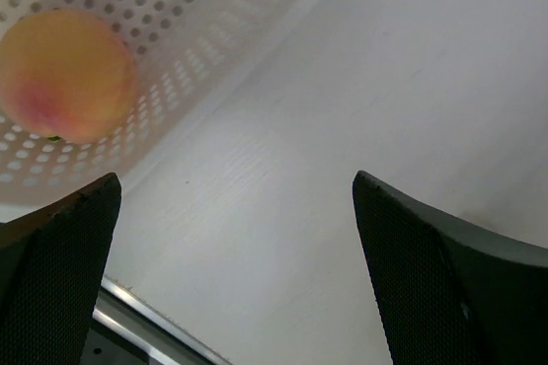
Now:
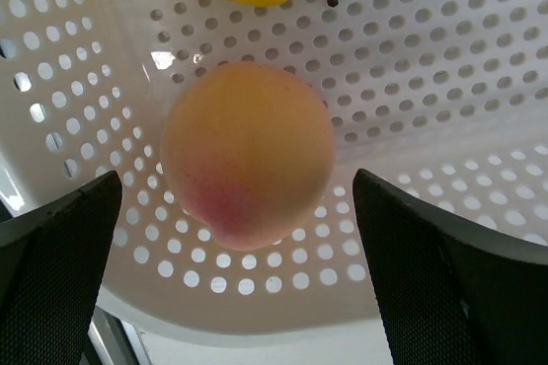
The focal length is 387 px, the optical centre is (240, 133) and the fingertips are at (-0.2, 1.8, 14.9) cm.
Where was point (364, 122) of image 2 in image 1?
[154, 21]
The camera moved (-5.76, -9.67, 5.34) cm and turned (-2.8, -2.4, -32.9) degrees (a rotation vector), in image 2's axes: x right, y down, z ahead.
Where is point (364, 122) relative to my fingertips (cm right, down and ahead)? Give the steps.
In image 1: (154, 21)
Lens distortion: small
Corrected for the turn = (154, 21) rotated by (2.8, 2.4, 32.9) degrees = (249, -23)
Parallax in y = -23 − 122 = -145 px
Pixels from centre = -23 − 133 = -156 px
Depth = (focal length × move down − pixels from centre × move ahead) ÷ parallax = (387 × (-9.67) − (-156) × 5.34) ÷ (-145) = (-3742.29 − (-833.04)) ÷ (-145) = -2909.25 ÷ (-145) = 20.1 cm
Right of the camera = (x − centre x) × depth ÷ focal length = (364 − 240) × 20.1 ÷ 387 = 6.4 cm
Down from the camera = (y − centre y) × depth ÷ focal length = (122 − 133) × 20.1 ÷ 387 = -0.6 cm
From the fingertips = (right, down, depth) − fingertips = (6.4, -0.6, 20.1) − (-0.2, 1.8, 14.9) = (6.6, -2.4, 5.2) cm
Between the fingers? no
